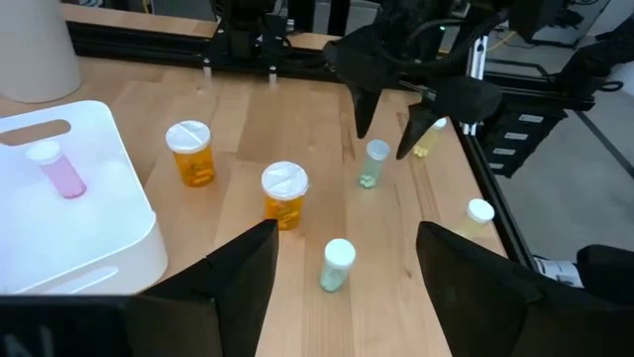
Of the pale yellow bottle @ (480,212) and the white cap @ (284,178), the object located closer to the end-effector's fingertips is the white cap.
The gripper backs away from the pink bottle @ (45,153) by moving to the right.
Toward the pink bottle @ (45,153), the pale yellow bottle @ (480,212) must move in the image in this vertical direction: up.
